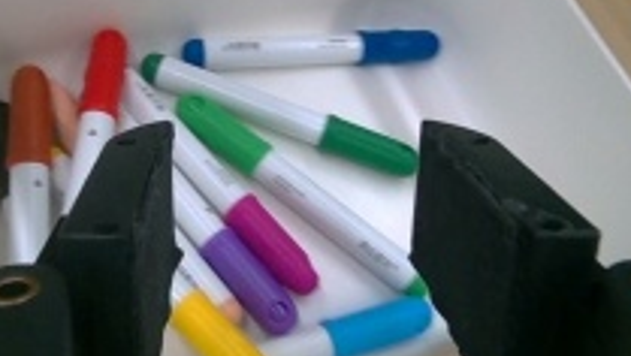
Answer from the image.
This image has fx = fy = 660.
Is it the spot at pixel [439, 73] or the spot at pixel [170, 16] that's closer to the camera?
The spot at pixel [170, 16]

How far from the camera would you say the spot at pixel [264, 28] is? Measure in cm.
31.9 cm

Is it the spot at pixel [369, 188] or the spot at pixel [16, 254] that's closer to the camera?
The spot at pixel [16, 254]

In this picture, how far from the camera is the spot at pixel [31, 167]? Measure in cm.
23.8 cm

What depth does the camera see the spot at pixel [188, 236] at? Measure in cm.
26.5 cm

how far the spot at pixel [264, 28] from the spot at pixel [31, 167]
Measure in cm.
13.5 cm

Give the 3D distance separating the spot at pixel [188, 236] and the spot at pixel [369, 188]. Measure in cm.
9.1 cm

